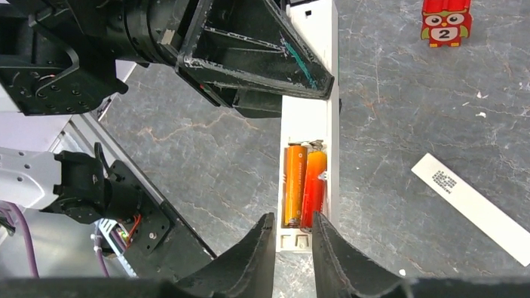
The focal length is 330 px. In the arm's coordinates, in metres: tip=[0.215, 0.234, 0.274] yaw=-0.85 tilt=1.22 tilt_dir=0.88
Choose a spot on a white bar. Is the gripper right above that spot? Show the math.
White bar: pixel (512, 237)
Where the gripper would land: (307, 225)
Error right in the picture ≈ 0.132 m
Error up in the picture ≈ 0.015 m (measured in the arm's xy plane; from this camera angle, the point appears below the landing spot)
Picture right, in the arm's axes = (cos(yaw), sin(yaw)) = (cos(-0.85), sin(-0.85)) = (0.660, -0.751)
Picture up, in the arm's axes = (-sin(yaw), cos(yaw)) = (0.751, 0.660)
Move = error right × picture right + error up × picture up = 0.132 × (0.660, -0.751) + 0.015 × (0.751, 0.660) = (0.098, -0.089) m
New position = tip + move = (0.215, 0.234) + (0.098, -0.089) = (0.313, 0.145) m
Distance to move = √(0.098² + (-0.089)²) = 0.132 m
Lined up (within 0.02 m)? 0.132 ≥ 0.02, so no
